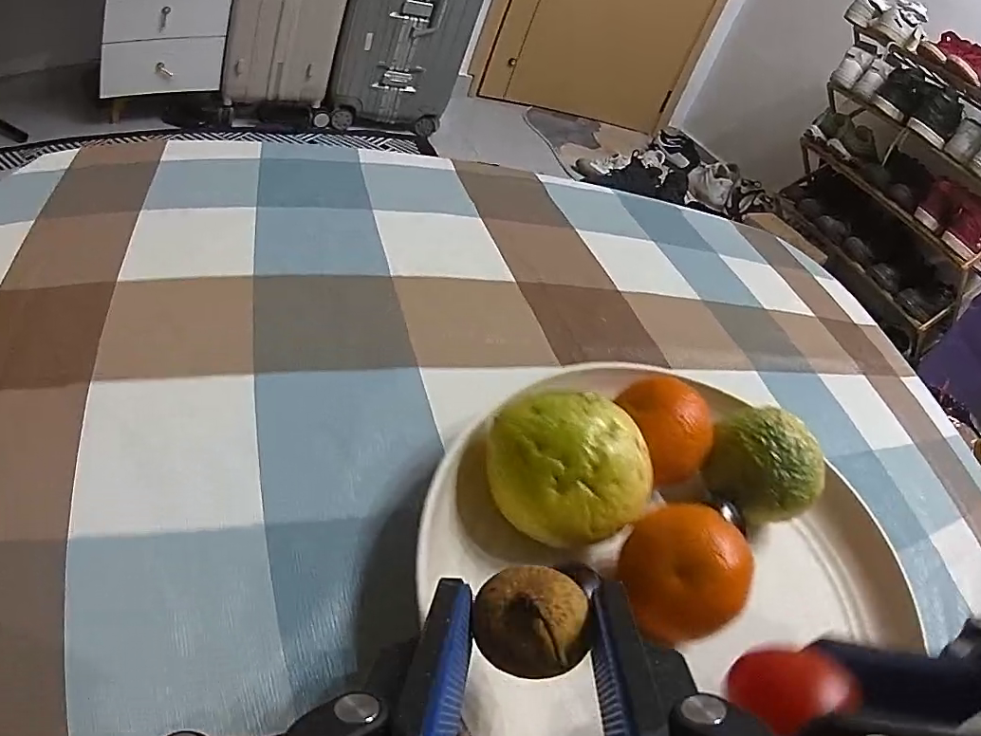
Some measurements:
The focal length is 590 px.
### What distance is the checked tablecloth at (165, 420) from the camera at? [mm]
172 mm

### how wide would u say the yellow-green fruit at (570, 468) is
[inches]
1.9 in

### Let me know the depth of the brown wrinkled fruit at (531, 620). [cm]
11.6 cm

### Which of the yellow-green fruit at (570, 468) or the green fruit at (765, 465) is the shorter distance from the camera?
the yellow-green fruit

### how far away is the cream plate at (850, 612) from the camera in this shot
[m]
0.211 m

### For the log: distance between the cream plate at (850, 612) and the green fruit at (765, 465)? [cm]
8.1 cm

